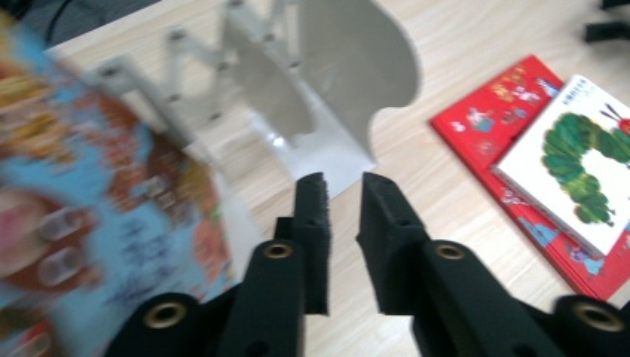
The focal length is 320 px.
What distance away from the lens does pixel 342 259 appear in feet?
1.064

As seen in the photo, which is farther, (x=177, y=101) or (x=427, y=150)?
(x=427, y=150)

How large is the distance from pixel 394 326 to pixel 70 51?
487 mm

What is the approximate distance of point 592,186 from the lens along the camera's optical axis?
33.2 centimetres

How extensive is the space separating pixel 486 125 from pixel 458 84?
0.067m

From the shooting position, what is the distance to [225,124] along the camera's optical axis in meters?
0.368

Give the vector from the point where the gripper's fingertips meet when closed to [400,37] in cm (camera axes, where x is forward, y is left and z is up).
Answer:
(9.5, -4.6, 9.9)

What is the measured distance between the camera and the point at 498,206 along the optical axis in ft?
1.144

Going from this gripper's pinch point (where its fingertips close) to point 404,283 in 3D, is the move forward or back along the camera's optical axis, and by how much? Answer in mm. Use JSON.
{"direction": "back", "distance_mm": 33}

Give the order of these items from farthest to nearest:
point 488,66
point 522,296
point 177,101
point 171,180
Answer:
point 488,66
point 522,296
point 177,101
point 171,180

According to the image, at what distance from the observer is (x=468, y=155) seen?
0.356m

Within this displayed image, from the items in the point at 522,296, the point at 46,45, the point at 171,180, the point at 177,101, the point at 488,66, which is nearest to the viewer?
the point at 171,180

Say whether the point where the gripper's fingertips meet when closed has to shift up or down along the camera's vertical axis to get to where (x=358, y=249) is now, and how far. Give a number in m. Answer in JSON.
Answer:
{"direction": "down", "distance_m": 0.064}

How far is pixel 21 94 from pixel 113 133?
0.057 metres

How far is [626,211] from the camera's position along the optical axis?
0.324 m

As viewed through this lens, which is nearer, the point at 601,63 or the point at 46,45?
the point at 601,63

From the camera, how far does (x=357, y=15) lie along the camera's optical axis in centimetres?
23.0

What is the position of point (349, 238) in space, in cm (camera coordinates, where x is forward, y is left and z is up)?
(33.1, -3.6, -6.2)

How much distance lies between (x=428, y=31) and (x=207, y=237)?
1.237ft

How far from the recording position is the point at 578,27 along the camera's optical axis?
0.440 m

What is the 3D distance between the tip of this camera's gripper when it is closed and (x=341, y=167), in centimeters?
24.2

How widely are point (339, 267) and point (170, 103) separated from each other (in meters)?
0.217

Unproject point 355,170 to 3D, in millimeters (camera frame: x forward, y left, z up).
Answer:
(354, -45, 9)

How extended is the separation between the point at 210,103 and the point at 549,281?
1.253ft

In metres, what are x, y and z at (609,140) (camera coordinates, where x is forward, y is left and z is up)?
(0.353, -0.325, 0.042)

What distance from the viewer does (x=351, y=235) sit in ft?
1.090

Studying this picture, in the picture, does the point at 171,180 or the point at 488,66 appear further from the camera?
the point at 488,66
